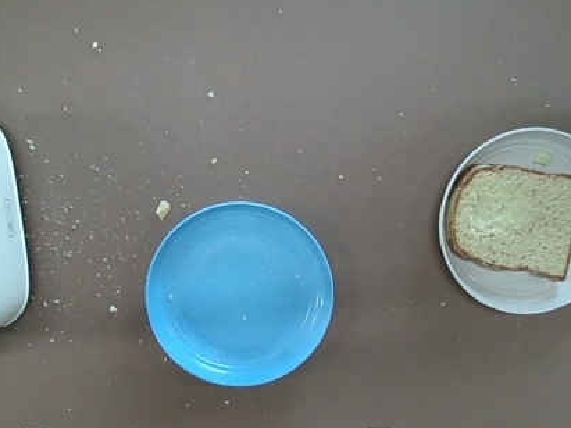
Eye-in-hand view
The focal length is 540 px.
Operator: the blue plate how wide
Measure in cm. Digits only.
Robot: 19.8
